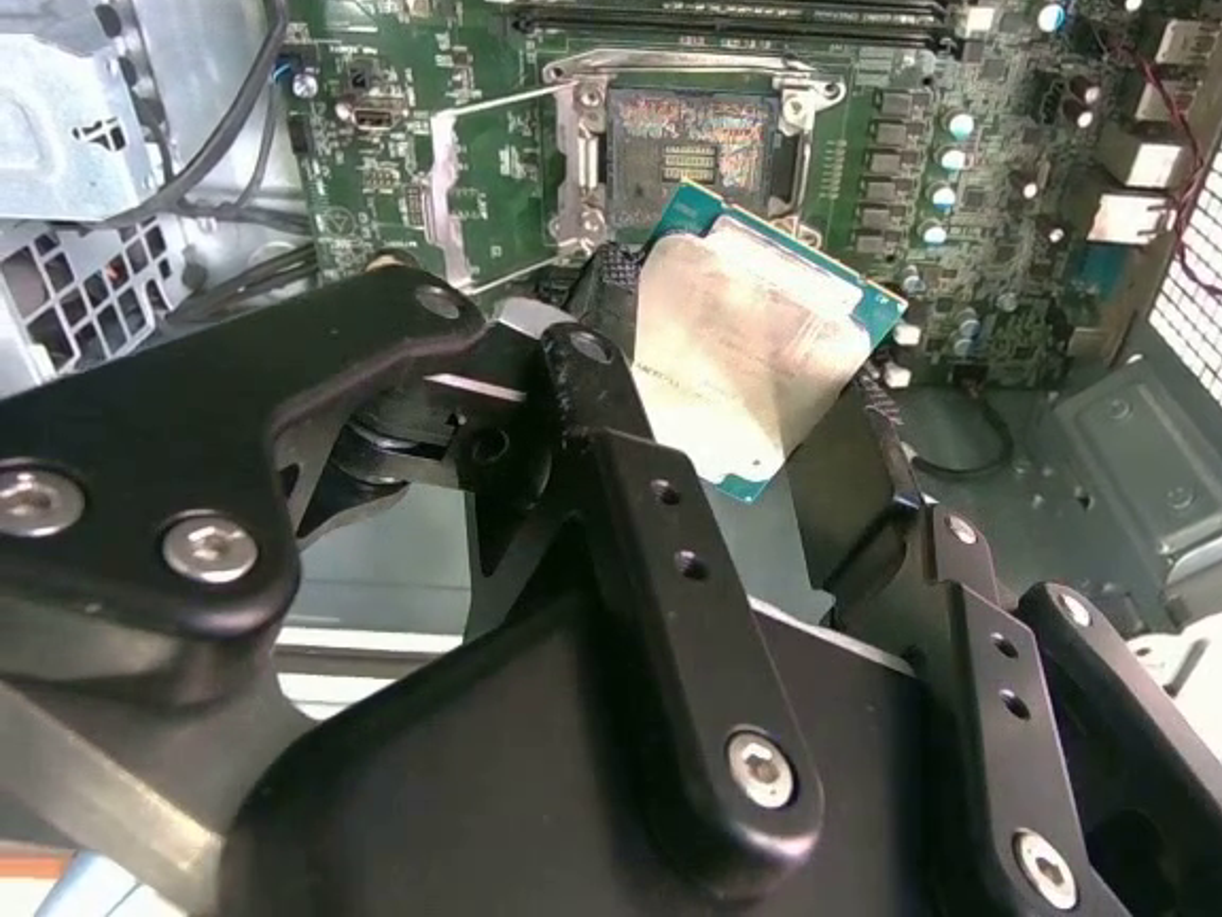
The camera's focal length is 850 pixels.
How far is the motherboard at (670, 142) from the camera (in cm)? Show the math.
Physical size ≈ 29.7 cm
Opposite edges: (291, 142), (1172, 142)
Apparent size = 1172 - 291 = 881 px
Distance from the camera = focal length * physical size / apparent size = 850 * 29.7 / 881 = 28.7 cm
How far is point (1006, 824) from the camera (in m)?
0.067
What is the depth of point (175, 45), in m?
0.295
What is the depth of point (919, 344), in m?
0.343
